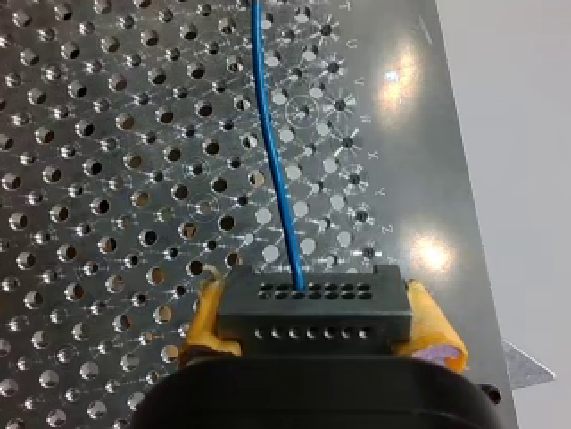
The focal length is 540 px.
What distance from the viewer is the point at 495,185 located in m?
0.299

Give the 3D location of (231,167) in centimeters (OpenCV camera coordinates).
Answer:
(-2.8, -2.5, 28.1)

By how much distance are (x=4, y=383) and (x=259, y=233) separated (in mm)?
145

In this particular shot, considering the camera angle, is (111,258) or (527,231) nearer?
(111,258)

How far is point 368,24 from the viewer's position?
0.288m

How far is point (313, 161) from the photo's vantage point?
11.12 inches

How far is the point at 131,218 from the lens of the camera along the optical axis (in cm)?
27.6

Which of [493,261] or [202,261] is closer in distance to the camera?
[202,261]

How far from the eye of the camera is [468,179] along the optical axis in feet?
0.937

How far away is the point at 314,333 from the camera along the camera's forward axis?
4.35 inches

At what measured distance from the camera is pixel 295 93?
28.3 centimetres

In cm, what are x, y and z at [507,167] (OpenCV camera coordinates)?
(12.5, -2.7, 30.0)

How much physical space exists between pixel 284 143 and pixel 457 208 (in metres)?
0.099

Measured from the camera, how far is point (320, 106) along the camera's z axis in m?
0.284

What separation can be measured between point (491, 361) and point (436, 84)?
151mm

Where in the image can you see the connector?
[314, 310]

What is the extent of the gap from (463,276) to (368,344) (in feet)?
0.622
